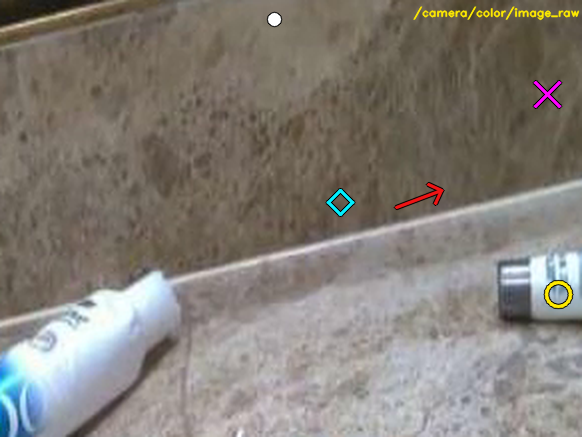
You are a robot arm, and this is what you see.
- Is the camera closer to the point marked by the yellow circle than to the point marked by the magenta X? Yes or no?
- yes
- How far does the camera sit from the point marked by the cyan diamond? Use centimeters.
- ~39.3 centimetres
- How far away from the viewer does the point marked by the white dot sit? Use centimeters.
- ~36.8 centimetres
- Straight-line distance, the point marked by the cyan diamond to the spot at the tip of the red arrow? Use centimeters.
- ~6.0 centimetres
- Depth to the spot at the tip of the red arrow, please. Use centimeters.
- ~40.2 centimetres
